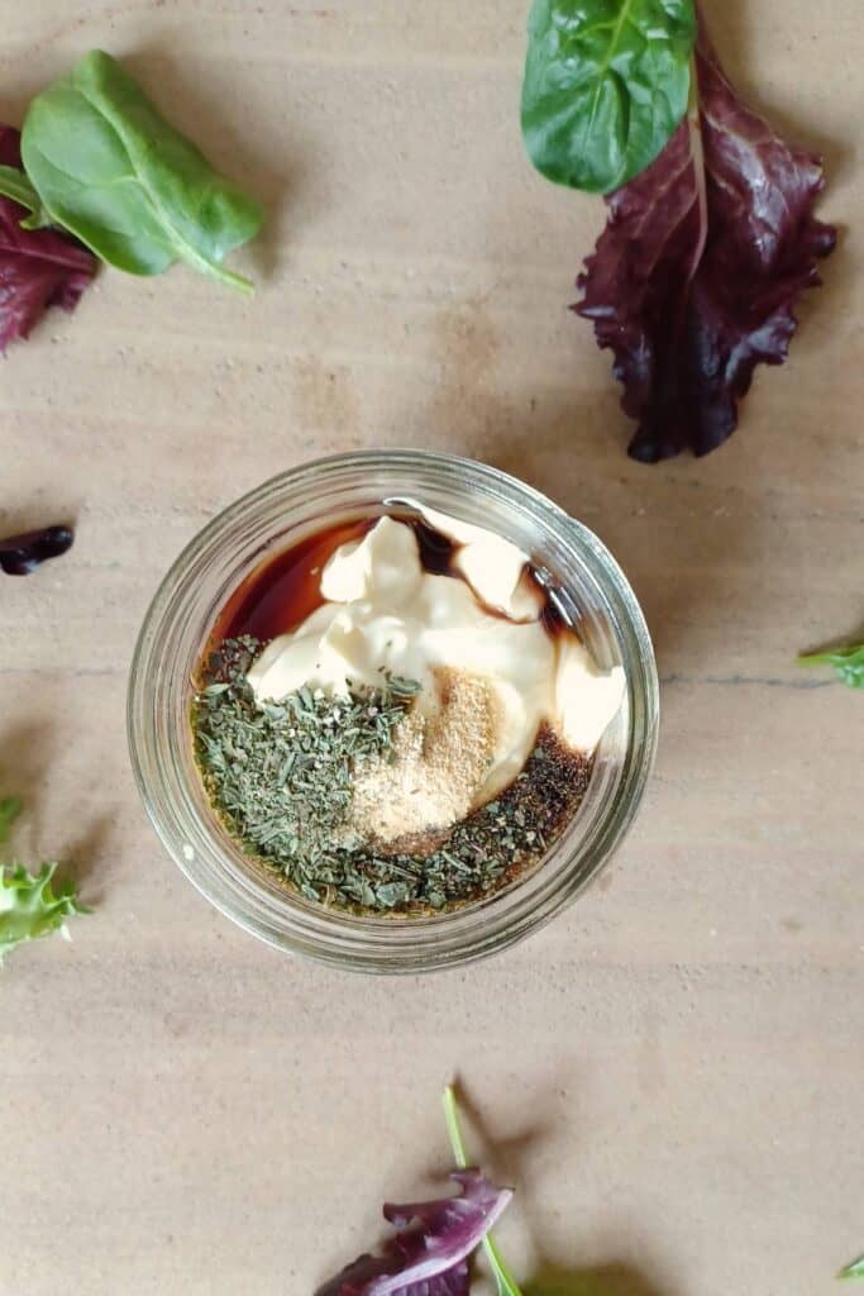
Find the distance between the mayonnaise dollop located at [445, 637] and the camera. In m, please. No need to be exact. 0.31
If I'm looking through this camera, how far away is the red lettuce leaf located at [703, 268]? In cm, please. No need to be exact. 34
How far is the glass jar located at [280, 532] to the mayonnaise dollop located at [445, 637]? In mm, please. 37
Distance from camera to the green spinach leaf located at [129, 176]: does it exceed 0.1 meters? Yes.
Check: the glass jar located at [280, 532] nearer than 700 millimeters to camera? Yes.
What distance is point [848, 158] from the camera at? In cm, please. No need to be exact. 34
